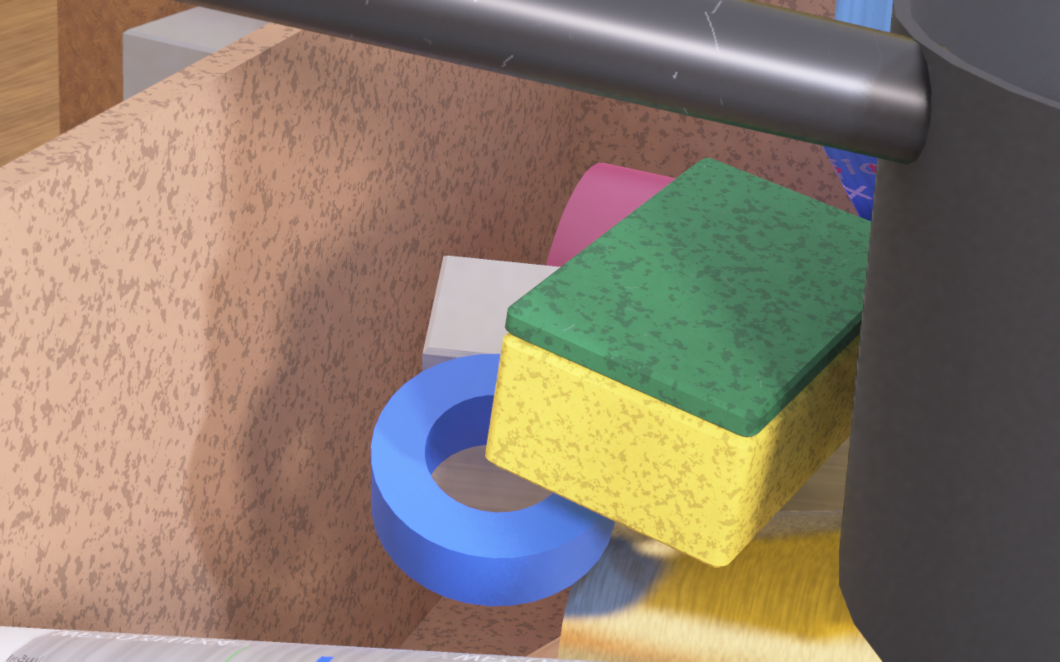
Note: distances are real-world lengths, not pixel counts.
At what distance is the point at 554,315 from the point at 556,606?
0.308m

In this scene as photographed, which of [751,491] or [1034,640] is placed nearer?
[1034,640]

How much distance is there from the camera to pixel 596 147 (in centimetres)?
84.3

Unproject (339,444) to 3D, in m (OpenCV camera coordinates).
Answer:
(-0.053, 0.032, 0.683)

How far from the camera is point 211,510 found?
609 mm

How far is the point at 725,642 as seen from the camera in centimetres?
52.6

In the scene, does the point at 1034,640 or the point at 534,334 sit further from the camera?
the point at 534,334

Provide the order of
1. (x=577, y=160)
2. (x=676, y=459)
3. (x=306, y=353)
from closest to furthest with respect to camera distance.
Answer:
(x=676, y=459), (x=306, y=353), (x=577, y=160)

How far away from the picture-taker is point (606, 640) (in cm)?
53.8

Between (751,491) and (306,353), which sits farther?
(306,353)

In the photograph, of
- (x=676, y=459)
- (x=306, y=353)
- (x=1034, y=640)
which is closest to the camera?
(x=1034, y=640)

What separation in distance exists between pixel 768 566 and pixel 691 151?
319mm

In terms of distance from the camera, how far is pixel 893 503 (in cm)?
45.0

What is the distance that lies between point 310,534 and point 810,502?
0.515 feet

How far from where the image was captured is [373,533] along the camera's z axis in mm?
723

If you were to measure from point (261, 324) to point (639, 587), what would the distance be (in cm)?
13.3

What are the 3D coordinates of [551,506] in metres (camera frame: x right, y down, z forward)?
(0.005, 0.038, 0.534)

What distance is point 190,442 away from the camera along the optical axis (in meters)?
0.590

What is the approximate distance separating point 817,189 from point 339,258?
22.0 centimetres

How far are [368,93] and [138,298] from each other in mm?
129

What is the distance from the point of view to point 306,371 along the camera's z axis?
2.137 ft

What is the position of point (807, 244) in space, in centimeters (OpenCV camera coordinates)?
(6.0, -1.9, 53.6)

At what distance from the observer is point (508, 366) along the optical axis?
503 mm
